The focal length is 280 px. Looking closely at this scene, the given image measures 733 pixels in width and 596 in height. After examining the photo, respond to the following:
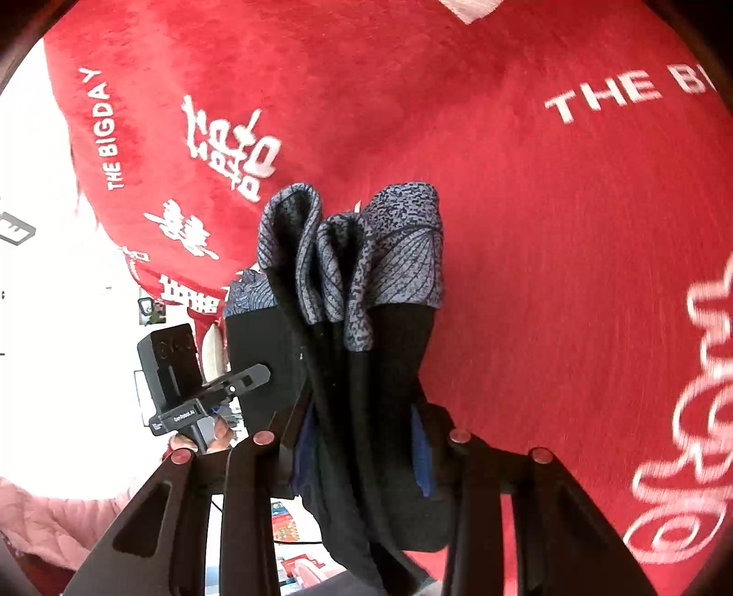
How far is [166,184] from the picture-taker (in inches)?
13.46

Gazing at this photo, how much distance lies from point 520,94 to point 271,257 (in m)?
0.213

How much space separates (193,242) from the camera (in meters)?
0.538

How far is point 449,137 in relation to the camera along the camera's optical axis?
20.0 cm

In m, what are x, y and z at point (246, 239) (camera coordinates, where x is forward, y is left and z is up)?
(0.498, 0.218, 0.138)

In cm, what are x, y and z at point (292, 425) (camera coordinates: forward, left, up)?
(8.5, 2.2, -3.7)

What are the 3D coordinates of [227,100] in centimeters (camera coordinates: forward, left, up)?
(18.5, 12.3, 19.6)

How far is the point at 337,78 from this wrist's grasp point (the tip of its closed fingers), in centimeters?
22.2

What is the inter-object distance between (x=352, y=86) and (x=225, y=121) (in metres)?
0.136

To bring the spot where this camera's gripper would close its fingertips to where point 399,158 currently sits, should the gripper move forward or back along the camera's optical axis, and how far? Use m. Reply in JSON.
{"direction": "forward", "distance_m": 0.120}

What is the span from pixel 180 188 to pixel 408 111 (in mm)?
368

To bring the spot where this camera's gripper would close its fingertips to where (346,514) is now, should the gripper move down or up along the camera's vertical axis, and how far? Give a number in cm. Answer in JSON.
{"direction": "down", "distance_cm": 5.5}

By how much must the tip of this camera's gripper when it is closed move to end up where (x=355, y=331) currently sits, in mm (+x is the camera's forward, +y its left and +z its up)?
(-29, 3, 29)

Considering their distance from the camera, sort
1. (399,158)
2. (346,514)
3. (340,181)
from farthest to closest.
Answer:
1. (340,181)
2. (399,158)
3. (346,514)

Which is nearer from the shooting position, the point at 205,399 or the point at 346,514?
the point at 346,514

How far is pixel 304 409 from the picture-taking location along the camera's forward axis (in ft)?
0.308

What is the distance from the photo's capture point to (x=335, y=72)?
0.157 metres

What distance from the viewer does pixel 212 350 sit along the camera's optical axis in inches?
55.28

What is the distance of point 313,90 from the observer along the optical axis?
0.176 m

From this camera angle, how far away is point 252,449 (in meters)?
0.070

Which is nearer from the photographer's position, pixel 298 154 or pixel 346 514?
pixel 346 514

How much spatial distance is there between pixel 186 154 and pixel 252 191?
4.46 inches

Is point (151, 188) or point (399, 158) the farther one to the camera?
point (151, 188)

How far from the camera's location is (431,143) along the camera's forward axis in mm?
215

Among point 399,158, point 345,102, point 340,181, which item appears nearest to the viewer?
point 345,102

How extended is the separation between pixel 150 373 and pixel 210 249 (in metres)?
0.416

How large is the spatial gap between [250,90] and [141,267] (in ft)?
3.240
